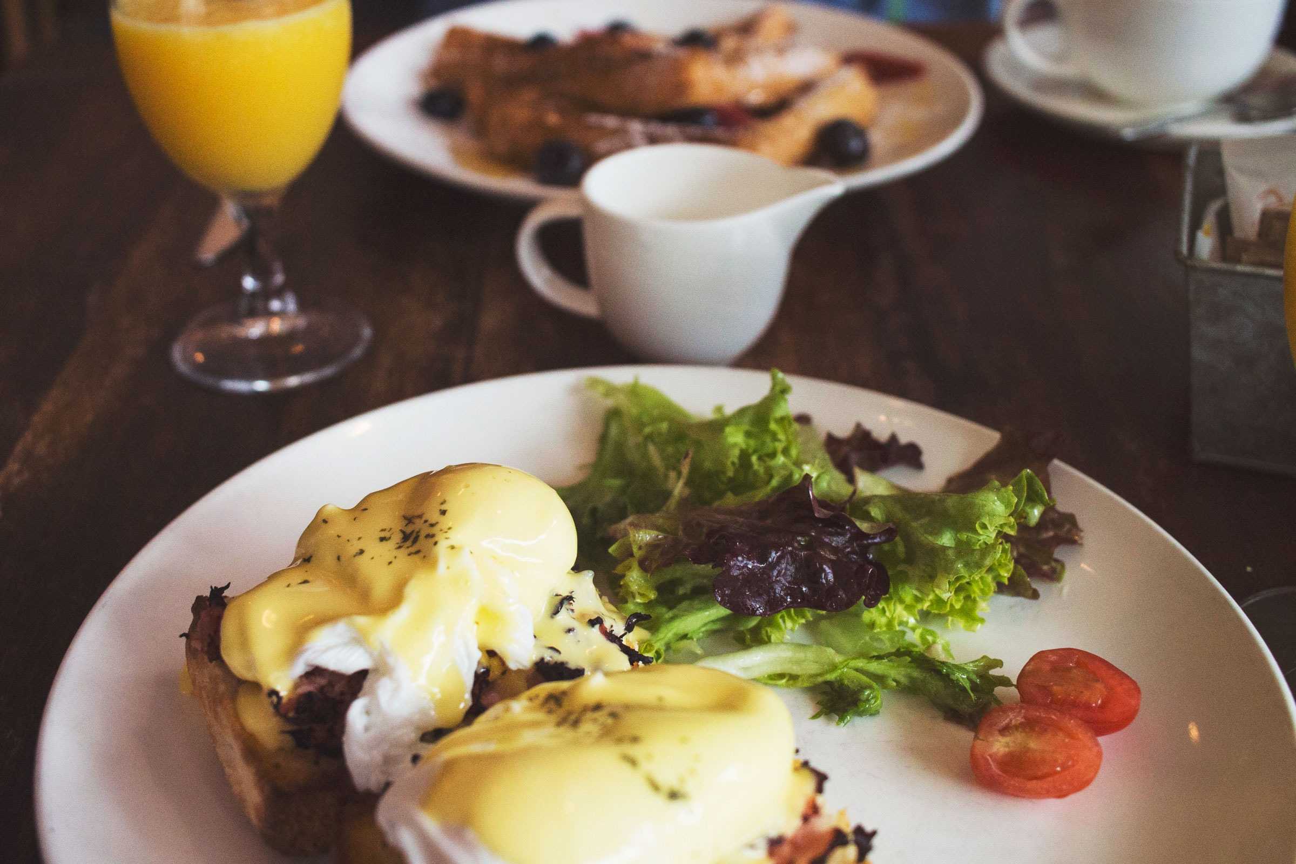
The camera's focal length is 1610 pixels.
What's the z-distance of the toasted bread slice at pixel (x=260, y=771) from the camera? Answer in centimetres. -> 33.8 cm
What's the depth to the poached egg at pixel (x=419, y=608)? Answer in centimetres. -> 34.1 cm
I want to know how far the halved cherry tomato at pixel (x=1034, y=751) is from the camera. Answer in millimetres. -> 358 mm
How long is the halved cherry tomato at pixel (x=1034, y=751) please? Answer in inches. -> 1.1 in
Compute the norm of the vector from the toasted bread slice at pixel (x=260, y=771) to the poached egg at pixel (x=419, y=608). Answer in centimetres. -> 4.7 cm
